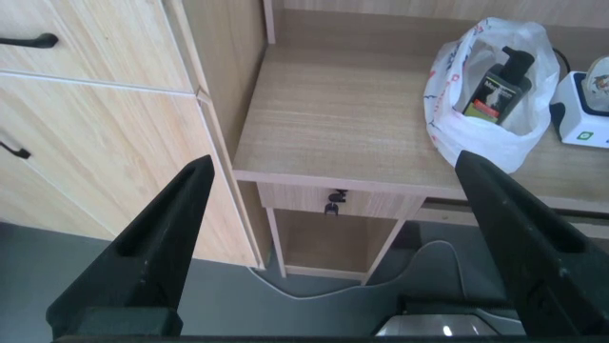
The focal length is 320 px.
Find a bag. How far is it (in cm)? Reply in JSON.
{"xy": [485, 142], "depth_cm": 41.0}
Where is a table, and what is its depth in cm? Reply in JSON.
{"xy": [333, 123], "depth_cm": 51.8}
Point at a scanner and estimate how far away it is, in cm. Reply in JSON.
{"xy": [576, 119], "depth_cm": 47.4}
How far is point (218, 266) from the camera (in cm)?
107.4
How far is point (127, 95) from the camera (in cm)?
42.6
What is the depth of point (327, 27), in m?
0.67
